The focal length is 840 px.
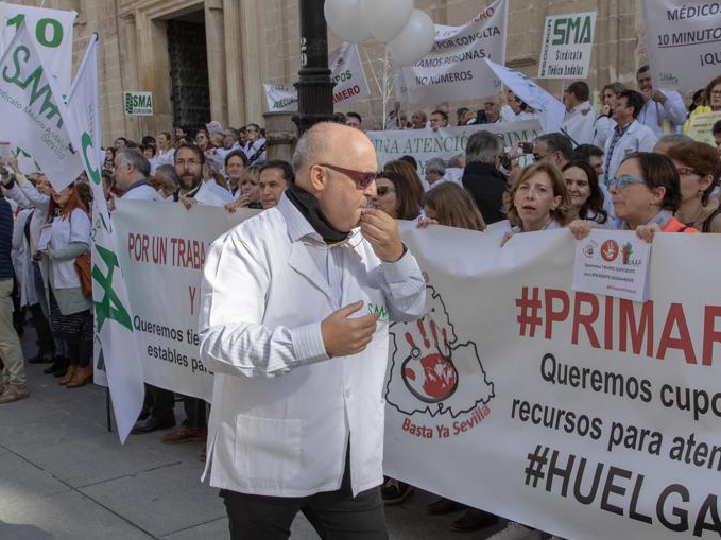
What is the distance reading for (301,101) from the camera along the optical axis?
573cm

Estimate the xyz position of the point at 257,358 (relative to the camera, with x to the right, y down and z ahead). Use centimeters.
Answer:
(-26, 22, 210)

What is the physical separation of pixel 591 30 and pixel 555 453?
6.26 metres

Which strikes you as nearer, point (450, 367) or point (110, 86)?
point (450, 367)

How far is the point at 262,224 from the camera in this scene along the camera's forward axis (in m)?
2.38

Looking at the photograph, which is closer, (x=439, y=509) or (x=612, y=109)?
(x=439, y=509)

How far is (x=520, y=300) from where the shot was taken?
353 cm

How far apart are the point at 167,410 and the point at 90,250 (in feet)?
4.60

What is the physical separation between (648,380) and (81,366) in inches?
215

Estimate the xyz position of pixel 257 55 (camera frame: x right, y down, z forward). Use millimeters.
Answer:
(-2158, -4491, 17719)

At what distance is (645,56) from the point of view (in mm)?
10541

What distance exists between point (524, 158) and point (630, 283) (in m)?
5.10

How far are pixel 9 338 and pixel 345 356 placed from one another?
215 inches

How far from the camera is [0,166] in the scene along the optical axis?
10.8 metres

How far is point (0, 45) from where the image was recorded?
554 centimetres

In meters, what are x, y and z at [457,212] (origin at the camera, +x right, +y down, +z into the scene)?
(0.48, -0.28, 4.16)

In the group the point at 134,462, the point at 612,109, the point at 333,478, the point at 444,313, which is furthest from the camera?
the point at 612,109

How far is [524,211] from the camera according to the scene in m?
3.91

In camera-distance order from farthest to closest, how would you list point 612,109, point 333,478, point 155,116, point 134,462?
point 155,116
point 612,109
point 134,462
point 333,478

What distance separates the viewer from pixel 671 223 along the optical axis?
11.0 feet

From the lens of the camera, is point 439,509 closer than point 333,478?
No

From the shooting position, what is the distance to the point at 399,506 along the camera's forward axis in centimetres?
445

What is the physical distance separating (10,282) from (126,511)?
320 cm
